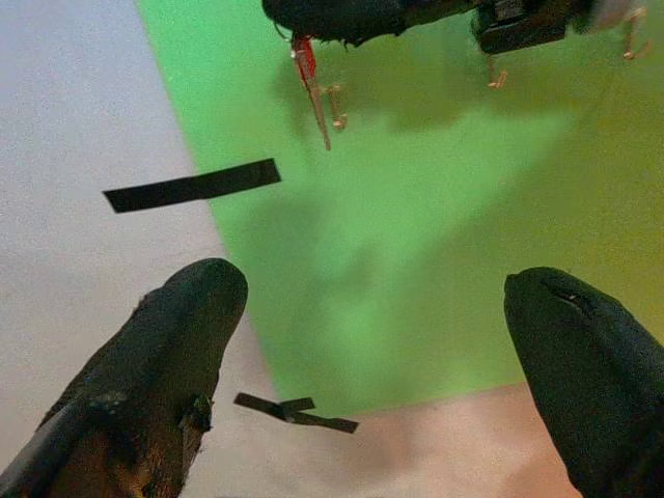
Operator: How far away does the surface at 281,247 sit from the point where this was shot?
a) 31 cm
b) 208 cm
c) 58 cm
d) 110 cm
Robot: a)
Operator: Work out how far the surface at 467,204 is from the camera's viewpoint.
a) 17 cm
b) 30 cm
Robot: b)
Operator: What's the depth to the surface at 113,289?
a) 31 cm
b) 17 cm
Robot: a)
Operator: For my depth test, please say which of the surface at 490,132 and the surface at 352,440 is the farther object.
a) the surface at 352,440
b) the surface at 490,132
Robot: a)
